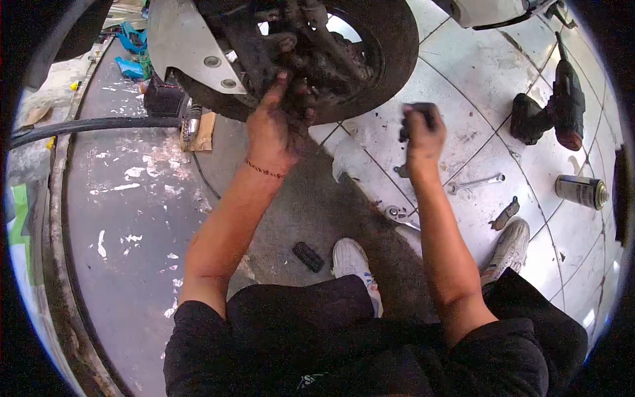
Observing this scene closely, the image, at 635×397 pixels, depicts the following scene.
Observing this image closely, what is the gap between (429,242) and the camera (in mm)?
296

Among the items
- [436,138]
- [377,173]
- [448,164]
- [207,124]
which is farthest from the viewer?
[207,124]

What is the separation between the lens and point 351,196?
54.3cm

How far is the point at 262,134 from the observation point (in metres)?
0.224

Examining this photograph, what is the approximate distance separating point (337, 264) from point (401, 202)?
24.2 centimetres

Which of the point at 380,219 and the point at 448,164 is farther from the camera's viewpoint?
the point at 380,219

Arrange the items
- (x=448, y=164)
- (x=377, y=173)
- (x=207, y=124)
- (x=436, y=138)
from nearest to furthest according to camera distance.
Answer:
(x=436, y=138), (x=448, y=164), (x=377, y=173), (x=207, y=124)

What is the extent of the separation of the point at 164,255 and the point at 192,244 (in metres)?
0.475

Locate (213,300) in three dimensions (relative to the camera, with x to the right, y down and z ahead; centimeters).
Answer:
(-13.6, 13.6, 21.4)

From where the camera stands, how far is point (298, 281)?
2.162 ft

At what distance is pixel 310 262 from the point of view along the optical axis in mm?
628

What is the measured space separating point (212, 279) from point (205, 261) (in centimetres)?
3.0

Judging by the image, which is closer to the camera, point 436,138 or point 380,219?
point 436,138

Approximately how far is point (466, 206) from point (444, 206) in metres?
0.218

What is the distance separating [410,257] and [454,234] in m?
0.248

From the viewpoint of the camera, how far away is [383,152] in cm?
49.0

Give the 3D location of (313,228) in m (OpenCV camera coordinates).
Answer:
(-0.014, 0.096, 0.612)

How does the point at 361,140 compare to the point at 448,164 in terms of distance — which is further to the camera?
the point at 361,140

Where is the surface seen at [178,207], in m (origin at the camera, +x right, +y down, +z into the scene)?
(-0.595, 0.048, 0.722)

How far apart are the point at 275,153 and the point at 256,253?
61.7 centimetres

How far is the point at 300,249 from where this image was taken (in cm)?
64.7

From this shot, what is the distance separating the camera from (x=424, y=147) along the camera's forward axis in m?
0.249

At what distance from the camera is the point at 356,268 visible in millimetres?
512
